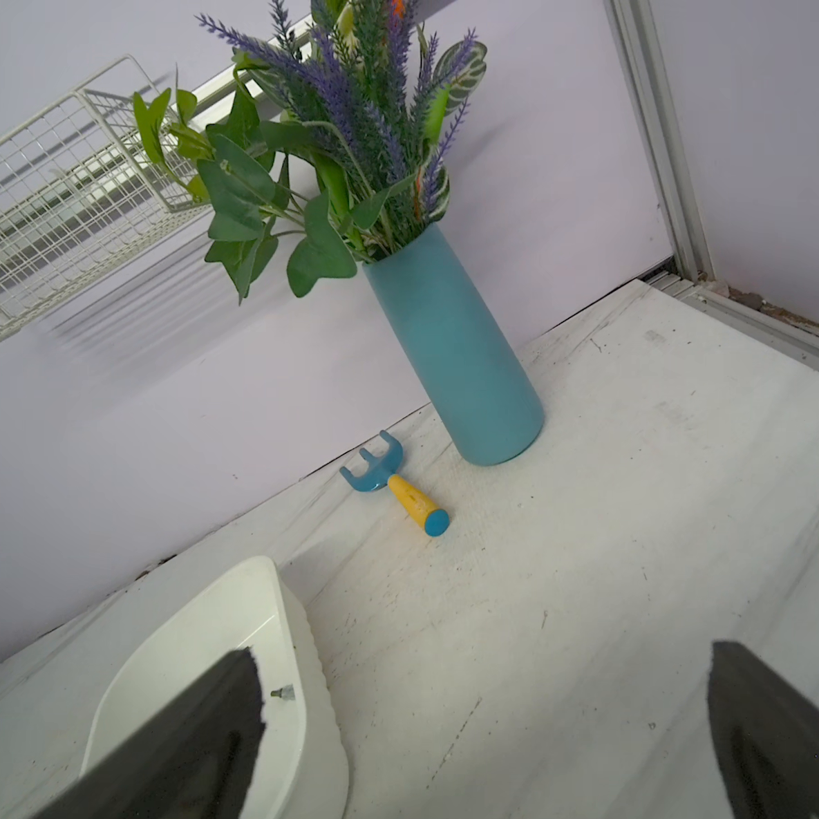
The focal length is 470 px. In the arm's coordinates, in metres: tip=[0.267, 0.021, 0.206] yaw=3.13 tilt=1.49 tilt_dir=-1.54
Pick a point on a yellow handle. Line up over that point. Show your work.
Yellow handle: pixel (434, 520)
Spot straight below the gripper: below the image
Error right in the image: about -0.139 m
Error up in the image: about 0.255 m
Image right, in the arm's axes = (cos(yaw), sin(yaw)) = (cos(3.13), sin(3.13)) = (-1.000, 0.012)
Image up, in the arm's axes = (-sin(yaw), cos(yaw)) = (-0.012, -1.000)
Move = error right * image right + error up * image up = -0.139 * (-1.000, 0.012) + 0.255 * (-0.012, -1.000) = (0.136, -0.257) m
New position = tip + move = (0.267, 0.021) + (0.136, -0.257) = (0.403, -0.236) m
Length of the move = sqrt(0.136^2 + (-0.257)^2) = 0.291 m
Lined up to begin with (within 0.02 m)? 0.291 >= 0.02, so no
